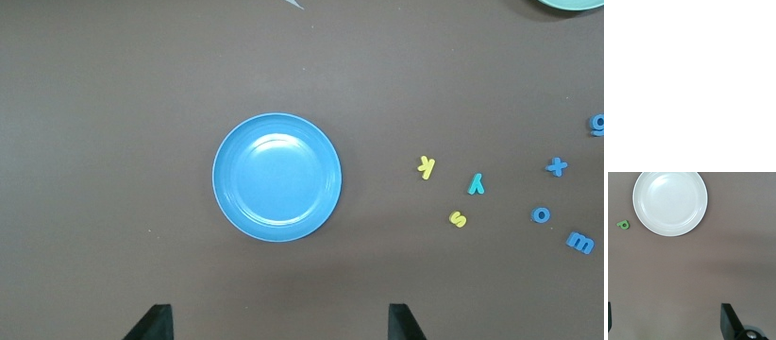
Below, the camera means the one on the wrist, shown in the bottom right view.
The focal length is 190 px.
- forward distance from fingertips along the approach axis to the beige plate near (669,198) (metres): 0.368
